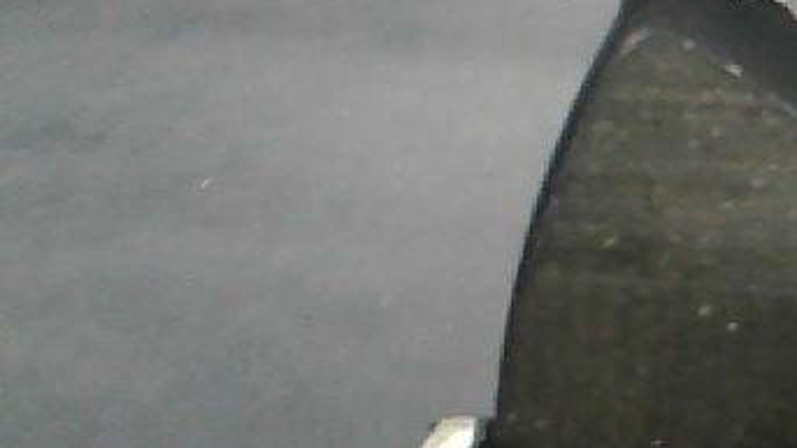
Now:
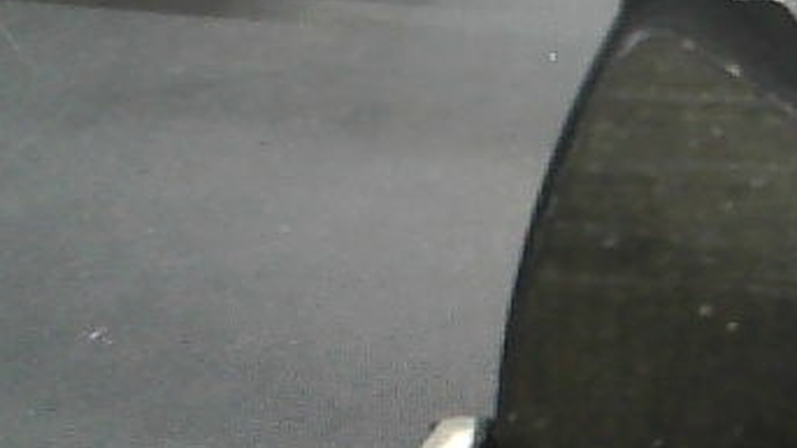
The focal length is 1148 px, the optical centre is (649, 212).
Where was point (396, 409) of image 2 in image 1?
[453, 231]
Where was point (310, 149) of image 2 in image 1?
[360, 57]
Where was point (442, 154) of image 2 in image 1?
[472, 60]
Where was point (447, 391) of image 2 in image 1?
[492, 219]
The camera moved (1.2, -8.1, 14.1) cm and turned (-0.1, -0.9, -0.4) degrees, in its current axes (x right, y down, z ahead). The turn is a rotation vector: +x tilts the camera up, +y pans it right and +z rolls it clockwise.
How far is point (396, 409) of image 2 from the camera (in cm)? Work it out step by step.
Same point in image 1: (453, 231)
Lens distortion: small
Without the rotation = (453, 231) rotated by (0.1, 0.9, 0.4) degrees = (471, 228)
Disparity in y = 228 - 409 = -181 px
Pixels from centre = 228 - 212 = 16 px
Depth = (focal length * move down - pixels from centre * move ahead) / disparity = (1148 * (-8.1) - 16 * 14.1) / (-181) = (-9298.8 - 225.6) / (-181) = -9524.4 / (-181) = 52.6 cm
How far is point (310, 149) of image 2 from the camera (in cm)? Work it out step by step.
Same point in image 1: (360, 57)
Lens distortion: small
Without the rotation = (360, 57) rotated by (0.1, 0.9, 0.4) degrees = (380, 54)
Disparity in y = 54 - 149 = -95 px
Pixels from centre = 54 - 212 = -158 px
Depth = (focal length * move down - pixels from centre * move ahead) / disparity = (1148 * (-8.1) - (-158) * 14.1) / (-95) = (-9298.8 - (-2227.8)) / (-95) = -7071 / (-95) = 74.4 cm
